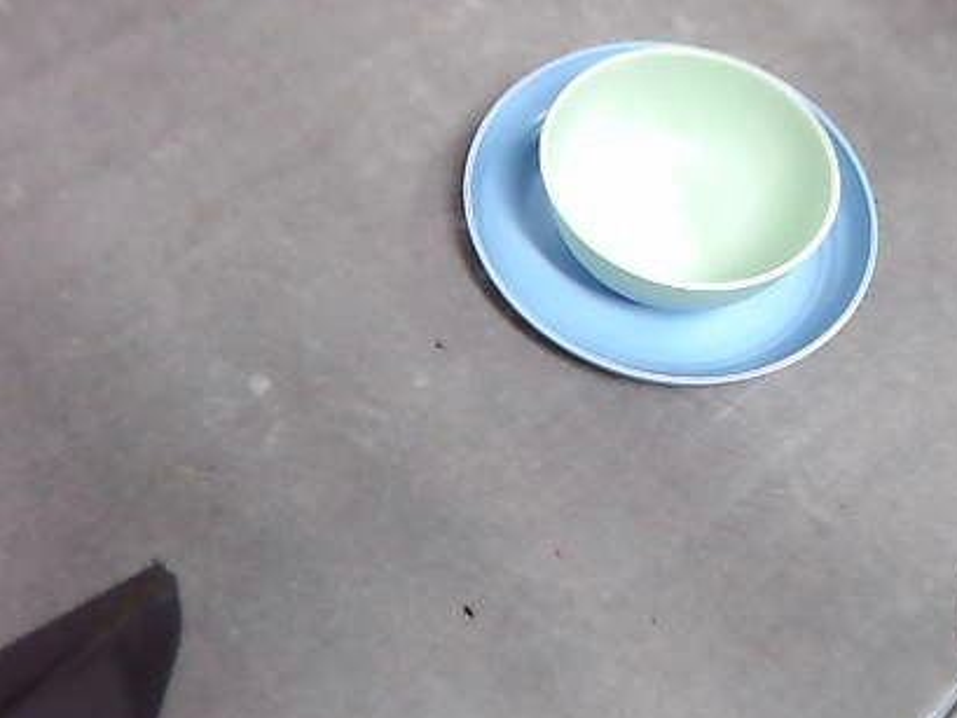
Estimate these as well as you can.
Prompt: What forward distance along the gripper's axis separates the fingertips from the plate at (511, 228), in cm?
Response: 38.9

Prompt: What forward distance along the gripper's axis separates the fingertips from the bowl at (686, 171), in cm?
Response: 43.8

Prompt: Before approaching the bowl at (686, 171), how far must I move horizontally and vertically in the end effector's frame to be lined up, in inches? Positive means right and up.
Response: 2.2, -1.6

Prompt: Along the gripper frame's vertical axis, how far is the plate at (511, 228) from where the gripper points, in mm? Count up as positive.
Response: -58

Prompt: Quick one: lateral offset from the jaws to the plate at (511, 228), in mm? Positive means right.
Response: -33

